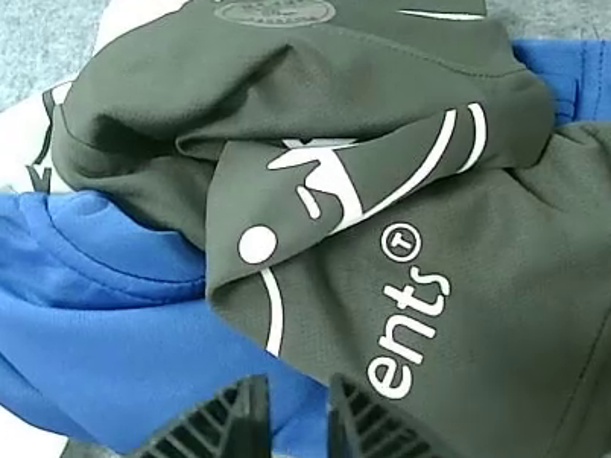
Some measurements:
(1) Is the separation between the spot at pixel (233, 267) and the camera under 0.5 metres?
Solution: Yes.
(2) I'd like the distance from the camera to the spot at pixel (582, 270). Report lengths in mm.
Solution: 207 millimetres.
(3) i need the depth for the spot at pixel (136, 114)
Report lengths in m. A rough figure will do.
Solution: 0.20 metres.
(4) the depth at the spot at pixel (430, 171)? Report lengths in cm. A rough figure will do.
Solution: 19 centimetres.
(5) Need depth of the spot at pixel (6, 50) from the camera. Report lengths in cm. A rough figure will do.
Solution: 36 centimetres.
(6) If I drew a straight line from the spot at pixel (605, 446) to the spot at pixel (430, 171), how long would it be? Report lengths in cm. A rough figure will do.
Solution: 10 centimetres.
